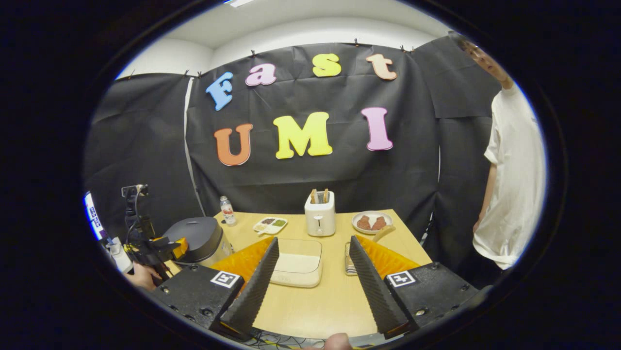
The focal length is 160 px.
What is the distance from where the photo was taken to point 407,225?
37.28 inches

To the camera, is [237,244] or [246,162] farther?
[246,162]

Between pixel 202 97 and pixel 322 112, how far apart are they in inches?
35.63

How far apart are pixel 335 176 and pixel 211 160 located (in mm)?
858

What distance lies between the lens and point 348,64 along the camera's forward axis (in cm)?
81.0

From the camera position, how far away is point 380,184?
93.4cm

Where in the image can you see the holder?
(350, 260)

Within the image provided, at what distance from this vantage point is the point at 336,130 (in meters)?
0.921

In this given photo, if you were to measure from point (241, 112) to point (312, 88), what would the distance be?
1.670ft

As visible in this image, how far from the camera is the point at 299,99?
0.893 m

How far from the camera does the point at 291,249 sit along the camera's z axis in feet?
1.689

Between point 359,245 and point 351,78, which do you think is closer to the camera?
point 359,245

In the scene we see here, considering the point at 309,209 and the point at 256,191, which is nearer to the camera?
the point at 309,209

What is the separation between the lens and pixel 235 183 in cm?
98.8

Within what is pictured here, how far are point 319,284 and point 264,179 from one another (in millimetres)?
786

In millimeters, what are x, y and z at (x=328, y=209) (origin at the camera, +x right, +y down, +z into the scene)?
(66, 144, 621)

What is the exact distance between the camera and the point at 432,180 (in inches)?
34.17

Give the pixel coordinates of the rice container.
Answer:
(296, 262)

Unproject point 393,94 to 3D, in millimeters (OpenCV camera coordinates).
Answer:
(558, -649, 816)
